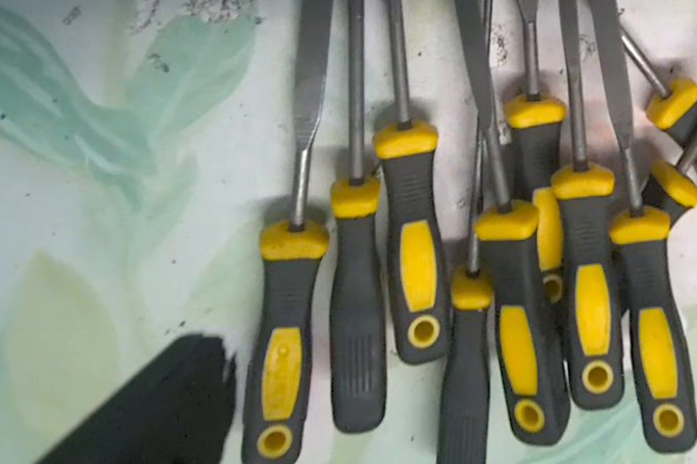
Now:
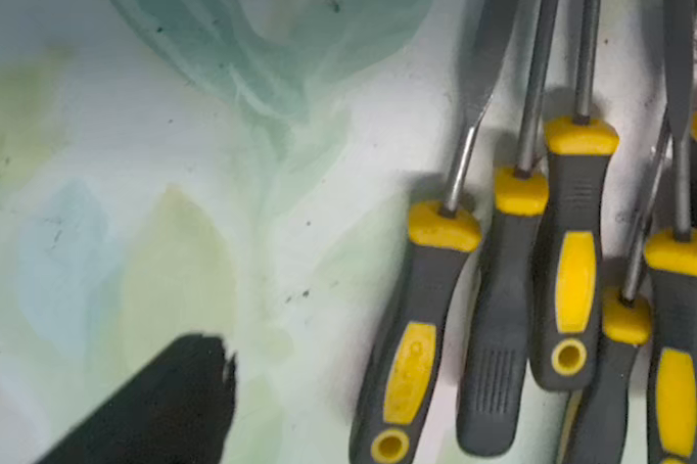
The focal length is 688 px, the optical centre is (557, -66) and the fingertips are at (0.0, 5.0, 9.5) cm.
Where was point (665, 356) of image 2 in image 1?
[504, 313]
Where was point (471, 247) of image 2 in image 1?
[320, 254]
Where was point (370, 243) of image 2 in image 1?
[235, 268]
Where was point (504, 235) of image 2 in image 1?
[345, 237]
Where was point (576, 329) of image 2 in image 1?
[426, 306]
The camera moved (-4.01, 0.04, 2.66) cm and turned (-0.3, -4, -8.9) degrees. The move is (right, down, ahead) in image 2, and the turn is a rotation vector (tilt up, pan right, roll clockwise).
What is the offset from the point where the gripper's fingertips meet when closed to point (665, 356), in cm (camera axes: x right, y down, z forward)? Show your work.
Same point in image 1: (504, 313)
Lens distortion: small
With the camera's turn undone = (504, 313) rotated by (0.3, 4, 8.9) degrees = (495, 297)
Parallax in x = 495 - 665 = -170 px
Pixels from centre = 495 - 557 = -62 px
Depth = (focal length * move right - pixels from centre * move ahead) / parallax = (688 * (-4.01) - (-62) * 2.66) / (-170) = (-2758.88 - (-164.92)) / (-170) = -2593.96 / (-170) = 15.3 cm
Right of the camera ~ 2.4 cm
Down from the camera ~ 8.8 cm
Offset = (right, down, depth) - fingertips = (2.4, 8.8, 15.3) - (0.0, 5.0, 9.5) = (2.4, 3.8, 5.8) cm
Between the fingers? no
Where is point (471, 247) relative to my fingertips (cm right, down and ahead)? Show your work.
Same point in image 1: (320, 254)
Lens distortion: small
With the camera's turn undone = (320, 254) rotated by (0.3, 4, 8.9) degrees = (328, 206)
Parallax in x = 328 - 471 = -143 px
Pixels from centre = 328 - 557 = -229 px
Depth = (focal length * move right - pixels from centre * move ahead) / parallax = (688 * (-4.01) - (-229) * 2.66) / (-143) = (-2758.88 - (-609.14)) / (-143) = -2149.74 / (-143) = 15.0 cm
Right of the camera ~ -1.9 cm
Down from the camera ~ 6.4 cm
Offset = (right, down, depth) - fingertips = (-1.9, 6.4, 15.0) - (0.0, 5.0, 9.5) = (-1.9, 1.4, 5.5) cm
Between the fingers? no
